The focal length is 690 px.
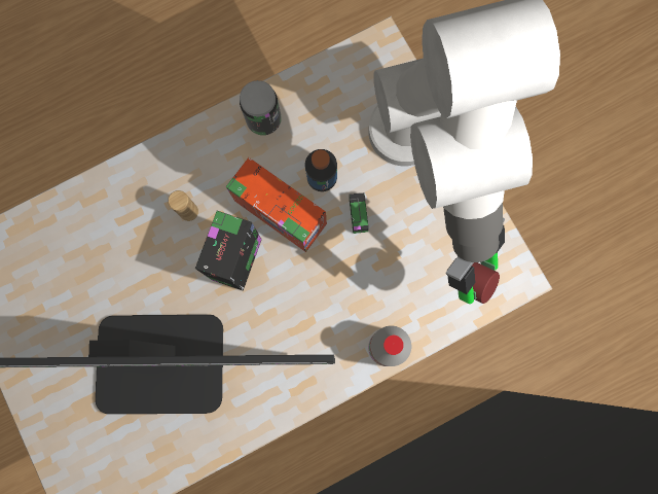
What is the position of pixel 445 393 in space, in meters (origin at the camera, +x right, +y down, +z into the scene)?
(0.351, 0.441, 2.087)

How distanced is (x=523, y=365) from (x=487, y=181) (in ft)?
4.833

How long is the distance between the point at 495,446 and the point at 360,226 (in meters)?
0.575

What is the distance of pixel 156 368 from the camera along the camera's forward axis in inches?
47.22

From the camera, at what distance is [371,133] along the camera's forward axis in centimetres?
124.3

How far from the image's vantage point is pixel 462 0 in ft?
7.560

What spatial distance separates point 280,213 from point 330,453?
1.136 m

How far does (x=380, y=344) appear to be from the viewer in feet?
3.545

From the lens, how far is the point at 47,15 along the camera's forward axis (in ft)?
7.593

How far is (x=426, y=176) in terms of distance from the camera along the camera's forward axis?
2.561 feet

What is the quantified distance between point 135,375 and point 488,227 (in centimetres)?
68.4

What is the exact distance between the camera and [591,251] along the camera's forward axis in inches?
84.85

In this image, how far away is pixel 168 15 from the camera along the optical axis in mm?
2309

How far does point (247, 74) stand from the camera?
89.34 inches

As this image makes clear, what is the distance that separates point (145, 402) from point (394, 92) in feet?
2.187

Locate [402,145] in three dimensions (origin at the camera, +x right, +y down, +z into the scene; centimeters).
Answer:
(13.1, -18.0, 123.2)

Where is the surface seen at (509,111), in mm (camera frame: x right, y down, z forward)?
(186, -139, 717)

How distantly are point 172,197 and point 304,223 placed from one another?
9.11 inches
